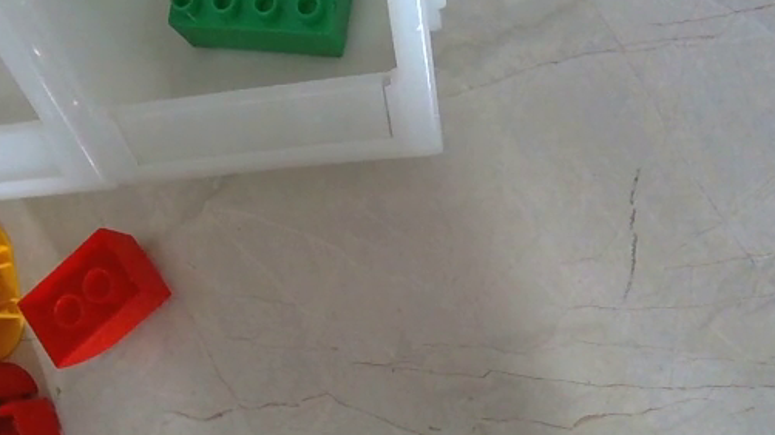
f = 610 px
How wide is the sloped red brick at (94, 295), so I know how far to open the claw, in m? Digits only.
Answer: 0.04
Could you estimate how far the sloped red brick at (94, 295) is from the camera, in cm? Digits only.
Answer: 23
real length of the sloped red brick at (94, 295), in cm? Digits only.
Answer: 5
